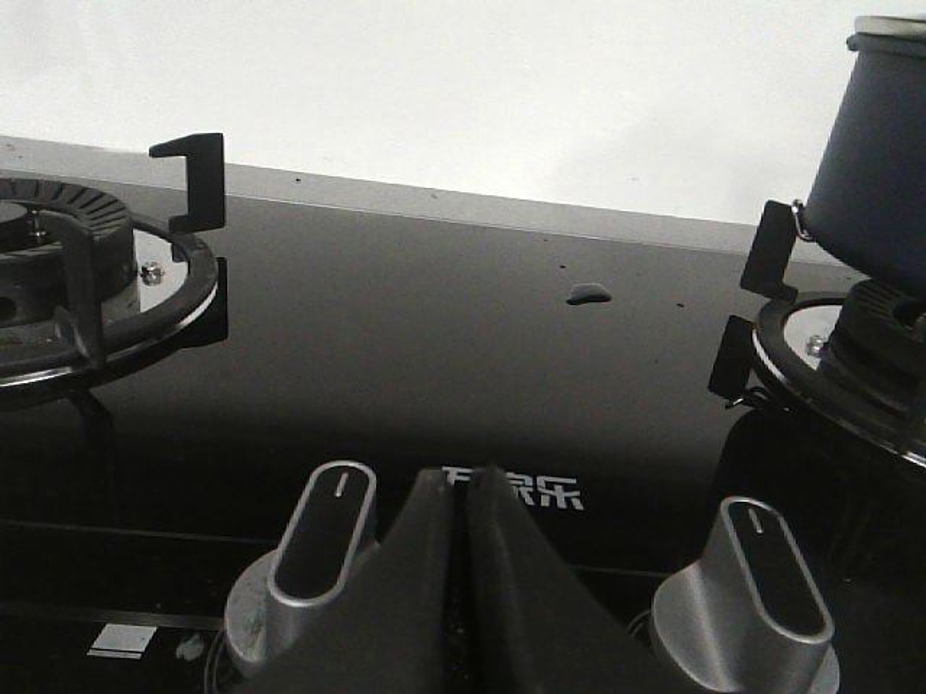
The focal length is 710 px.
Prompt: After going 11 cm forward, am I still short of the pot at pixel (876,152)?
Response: yes

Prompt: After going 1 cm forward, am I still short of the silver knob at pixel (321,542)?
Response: yes

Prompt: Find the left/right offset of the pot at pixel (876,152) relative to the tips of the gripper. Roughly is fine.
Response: right: 16 cm

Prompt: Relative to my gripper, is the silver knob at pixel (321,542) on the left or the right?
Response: left

